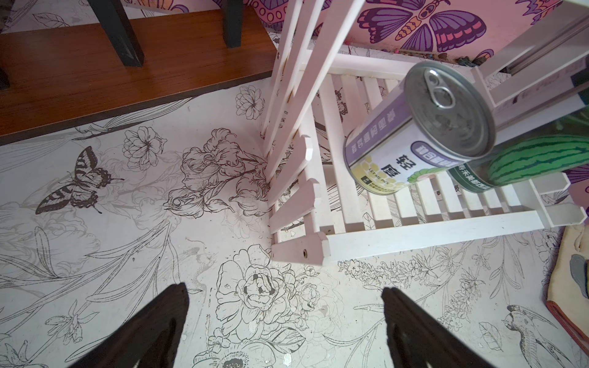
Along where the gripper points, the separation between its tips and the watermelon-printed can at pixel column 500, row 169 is 11.7 centimetres.
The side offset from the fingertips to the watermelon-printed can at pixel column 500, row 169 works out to 20.5 centimetres right.
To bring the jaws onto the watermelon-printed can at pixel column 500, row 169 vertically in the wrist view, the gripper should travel 0.8 centimetres up.
